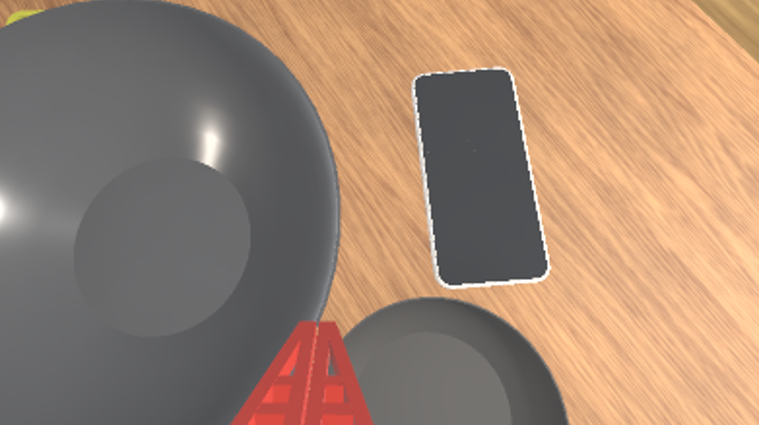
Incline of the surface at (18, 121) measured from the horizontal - 53 deg
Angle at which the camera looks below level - 79 deg
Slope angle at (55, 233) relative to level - 36 deg
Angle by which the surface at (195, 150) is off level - 35 deg
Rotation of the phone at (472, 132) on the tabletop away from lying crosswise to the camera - 85 deg
